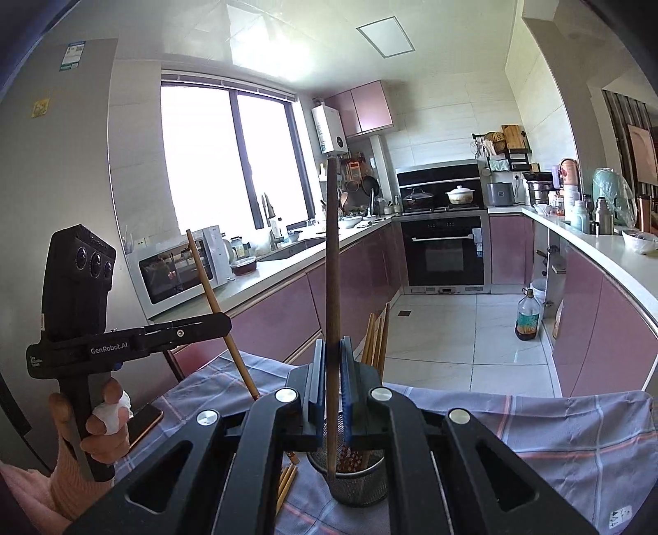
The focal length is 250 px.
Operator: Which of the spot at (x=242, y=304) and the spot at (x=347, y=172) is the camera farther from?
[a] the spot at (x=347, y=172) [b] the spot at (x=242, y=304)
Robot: [a] the spot at (x=347, y=172)
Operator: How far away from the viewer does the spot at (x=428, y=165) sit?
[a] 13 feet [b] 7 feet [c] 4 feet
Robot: [b] 7 feet
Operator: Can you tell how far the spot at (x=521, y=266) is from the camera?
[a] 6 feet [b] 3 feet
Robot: [a] 6 feet
